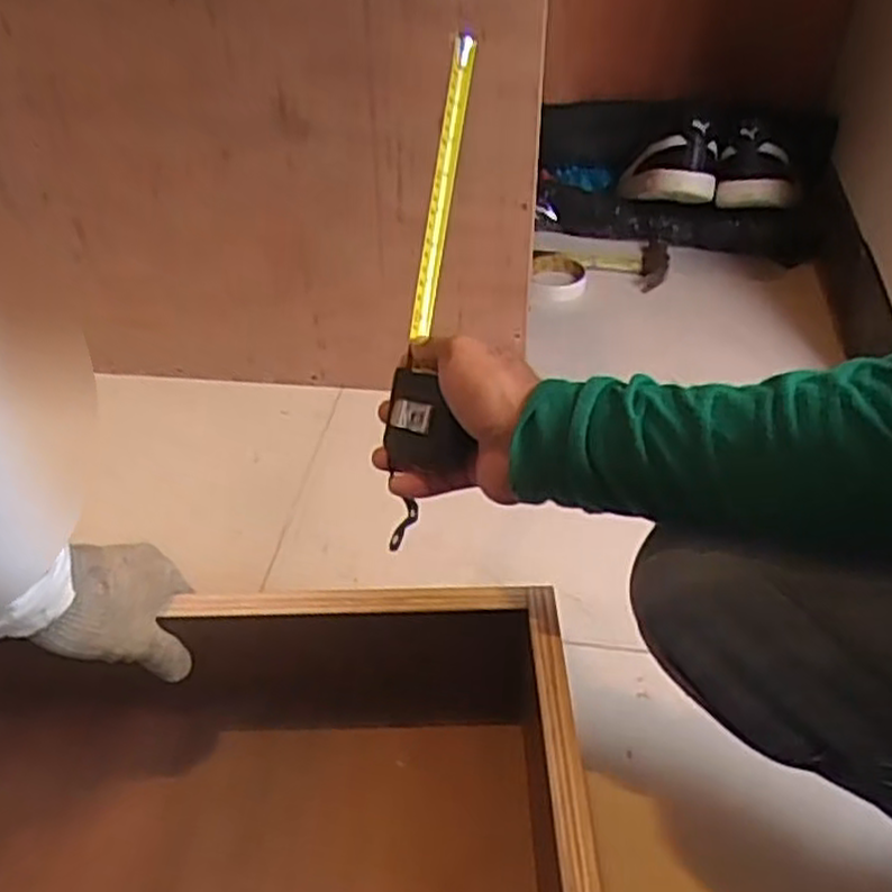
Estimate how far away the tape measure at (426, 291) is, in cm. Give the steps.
Endpoints: (469, 34), (391, 548)
True span ≈ 34.5 cm
Span in pixels = √((469 - 391)² + (548 - 34)²) = 520 px
Focal length ≈ 840 px
Distance from the camera = focal length × true span / span in pixels = 840 × 34.5 / 520 = 55.7 cm
